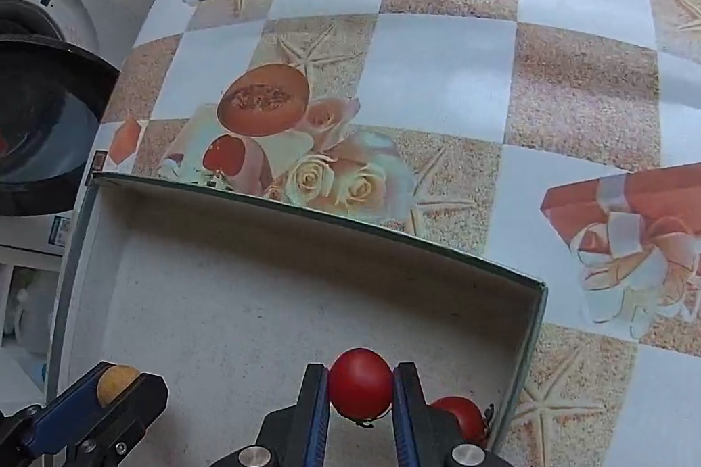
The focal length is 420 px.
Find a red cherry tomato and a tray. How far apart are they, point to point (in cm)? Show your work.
Red cherry tomato: pixel (358, 383), depth: about 11.2 cm
Tray: pixel (212, 291), depth: about 18.1 cm
Difference across the image: about 7.0 cm
Depth difference = 18.1 - 11.2 = 6.9 cm
Distance = sqrt(difference across the image^2 + depth difference^2) = sqrt(7.0^2 + 6.9^2) = 9.8 cm
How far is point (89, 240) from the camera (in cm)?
18.4
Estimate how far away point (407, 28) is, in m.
0.17
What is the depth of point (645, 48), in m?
0.13
